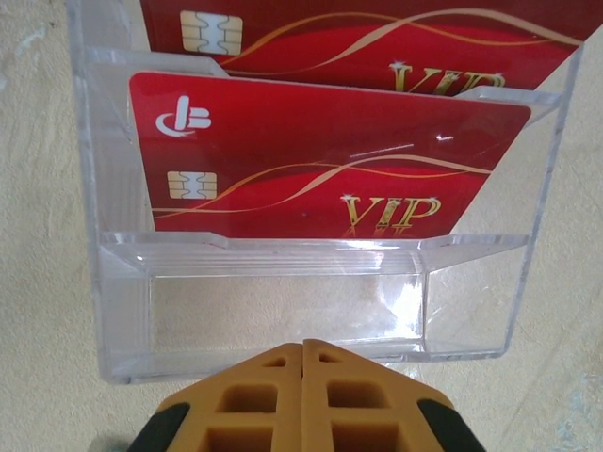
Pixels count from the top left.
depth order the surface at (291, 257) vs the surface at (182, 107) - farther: The surface at (291, 257).
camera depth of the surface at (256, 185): 8.6 cm.
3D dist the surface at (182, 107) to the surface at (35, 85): 7.5 cm.
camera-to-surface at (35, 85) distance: 11.1 cm.
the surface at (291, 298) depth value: 13.3 cm.
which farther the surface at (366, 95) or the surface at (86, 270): The surface at (86, 270).
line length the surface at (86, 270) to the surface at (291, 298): 6.9 cm.
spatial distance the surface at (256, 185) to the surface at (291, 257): 5.0 cm.
